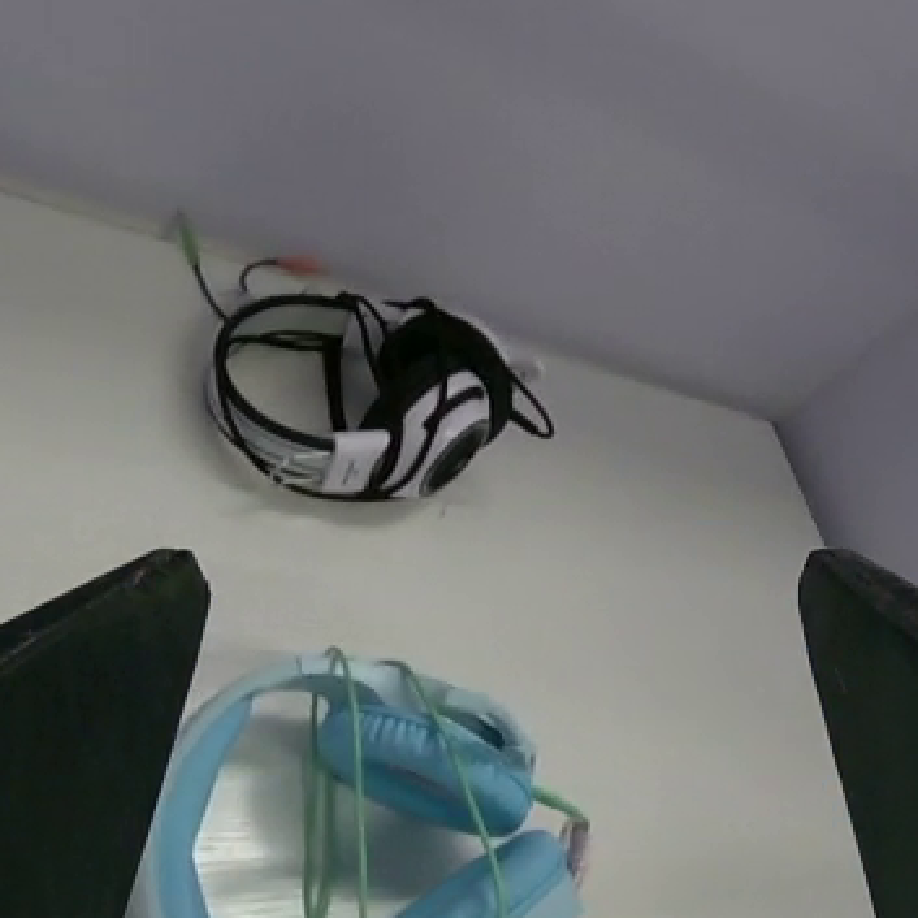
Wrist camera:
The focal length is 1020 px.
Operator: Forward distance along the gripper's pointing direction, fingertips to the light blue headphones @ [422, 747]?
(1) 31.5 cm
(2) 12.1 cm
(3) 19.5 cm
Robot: 2
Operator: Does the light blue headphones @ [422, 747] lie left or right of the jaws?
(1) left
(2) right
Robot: 1
